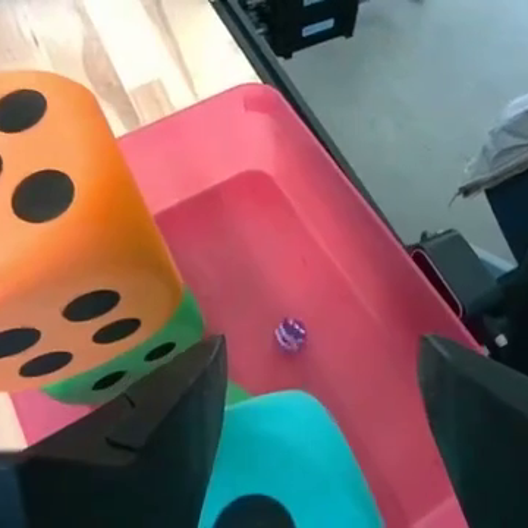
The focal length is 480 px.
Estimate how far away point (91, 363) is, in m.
0.174
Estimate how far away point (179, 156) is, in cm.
29.2
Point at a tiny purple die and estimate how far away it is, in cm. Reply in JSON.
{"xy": [289, 332], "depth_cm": 27.6}
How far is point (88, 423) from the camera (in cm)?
6.5
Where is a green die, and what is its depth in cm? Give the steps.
Location: (88, 389)
Endpoints: (65, 402), (199, 310)
Apparent size = sqrt((199 - 65)^2 + (402 - 310)^2) = 163 px
Physical size: about 7.4 cm
Depth = focal length * physical size / apparent size = 480 * 7.4 / 163 = 21.8 cm
